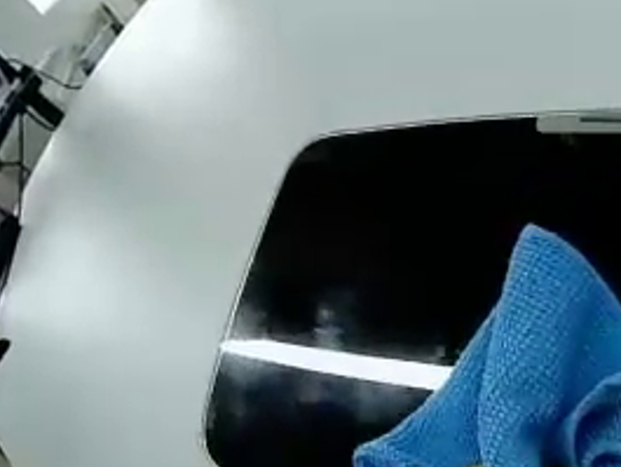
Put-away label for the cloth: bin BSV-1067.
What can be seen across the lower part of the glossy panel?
A bright white streak that looks like reflected light runs across it, with hazy patches around it.
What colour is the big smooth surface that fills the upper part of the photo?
It is white, looking slightly grey in places.
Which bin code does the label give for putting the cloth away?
The label gives bin BSV-1067.
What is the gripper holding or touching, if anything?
The gripper's fingers aren't visible, so it isn't clear whether it is holding the blue cloth at the lower right.
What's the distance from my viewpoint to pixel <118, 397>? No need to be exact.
0.27 m.
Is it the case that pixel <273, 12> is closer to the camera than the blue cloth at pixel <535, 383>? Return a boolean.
False
